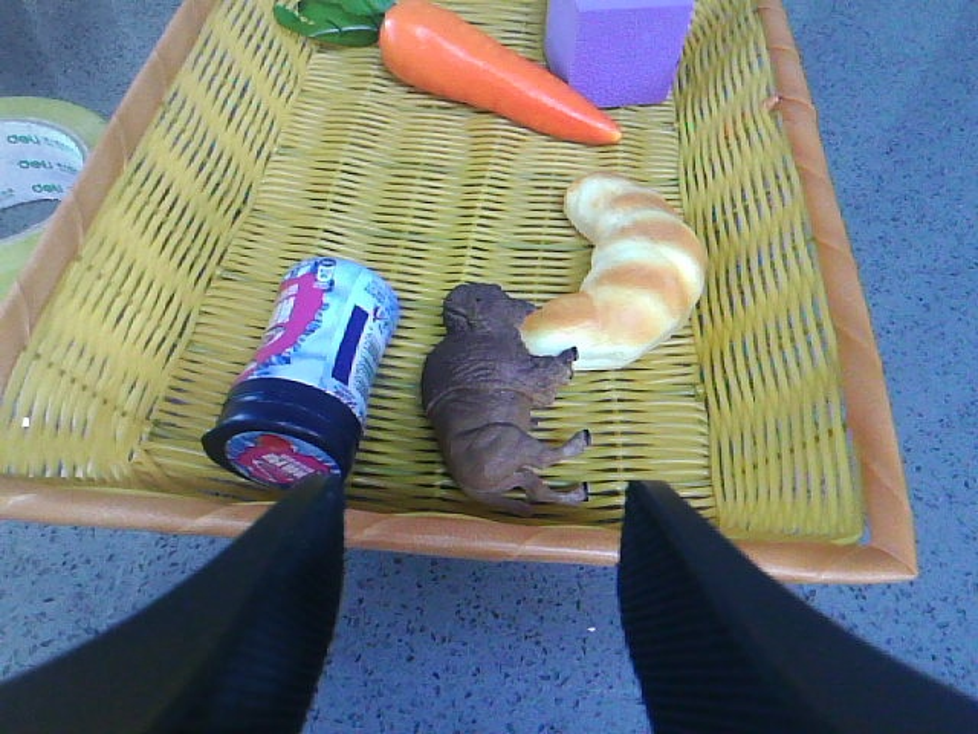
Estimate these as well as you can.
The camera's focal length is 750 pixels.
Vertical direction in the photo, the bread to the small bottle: down.
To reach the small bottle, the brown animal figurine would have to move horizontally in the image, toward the left.
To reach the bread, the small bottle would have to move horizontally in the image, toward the right.
